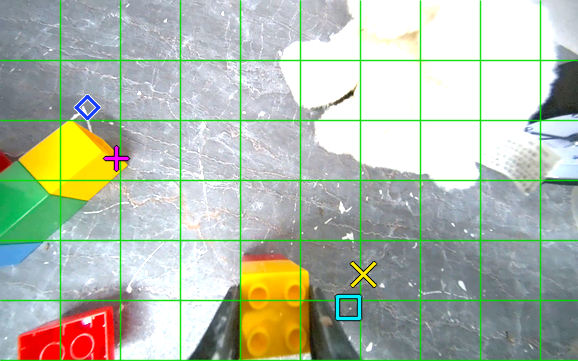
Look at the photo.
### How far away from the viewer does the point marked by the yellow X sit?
173 mm

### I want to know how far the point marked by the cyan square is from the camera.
167 mm

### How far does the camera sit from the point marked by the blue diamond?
174 mm

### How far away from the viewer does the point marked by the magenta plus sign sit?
153 mm

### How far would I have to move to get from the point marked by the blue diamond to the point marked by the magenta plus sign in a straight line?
64 mm

